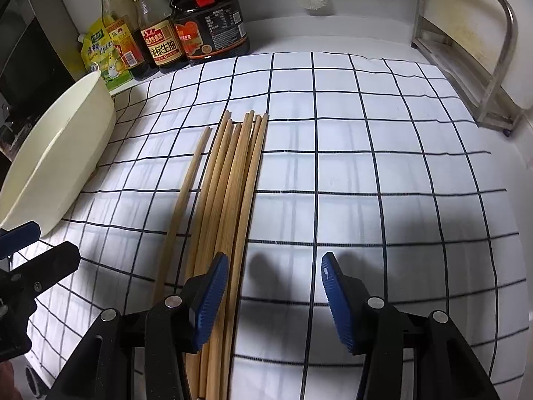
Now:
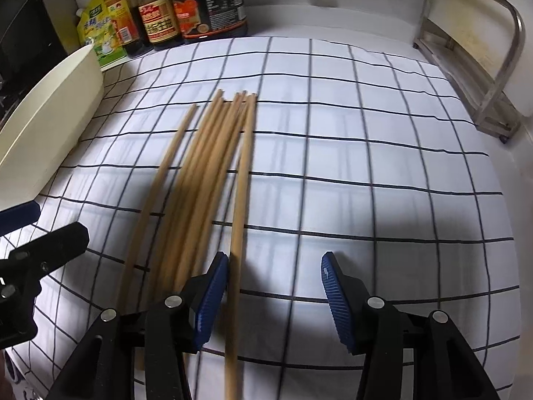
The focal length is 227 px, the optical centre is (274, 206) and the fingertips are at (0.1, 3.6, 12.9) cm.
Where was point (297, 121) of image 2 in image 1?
[305, 138]
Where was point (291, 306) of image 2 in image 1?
[311, 311]
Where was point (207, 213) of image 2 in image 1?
[231, 232]
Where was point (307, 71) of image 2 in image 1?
[311, 86]
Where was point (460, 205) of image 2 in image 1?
[465, 205]
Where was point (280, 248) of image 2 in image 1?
[299, 259]
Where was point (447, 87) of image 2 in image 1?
[447, 87]
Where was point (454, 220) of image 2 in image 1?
[459, 220]
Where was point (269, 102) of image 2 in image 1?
[278, 121]
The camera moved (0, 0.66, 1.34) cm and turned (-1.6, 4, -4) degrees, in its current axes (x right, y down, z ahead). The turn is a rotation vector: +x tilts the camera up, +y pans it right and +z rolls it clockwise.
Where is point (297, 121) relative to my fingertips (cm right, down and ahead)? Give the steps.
In image 1: (305, 138)
Lens distortion: too large to triangulate
Depth by eye ≈ 17.4 cm
Right of the camera ≈ 1.8 cm
Down from the camera ≈ -6.9 cm
From the fingertips = (right, down, depth) - fingertips = (1.8, -6.9, 17.4) - (0.1, 3.6, 12.9) = (1.7, -10.5, 4.5) cm
Is that point where the fingertips would close? no
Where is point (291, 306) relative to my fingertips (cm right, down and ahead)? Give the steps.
In image 1: (311, 311)
Lens distortion: small
Without the rotation = (311, 311) rotated by (1.6, -4, 4) degrees = (288, 304)
Disparity in x = 288 - 291 = -3 px, too small to triangulate
Depth by eye ≈ 11.5 cm
Right of the camera ≈ 0.9 cm
Down from the camera ≈ 5.5 cm
From the fingertips = (right, down, depth) - fingertips = (0.9, 5.5, 11.5) - (0.1, 3.6, 12.9) = (0.8, 1.9, -1.4) cm
Is that point where the fingertips would close? maybe
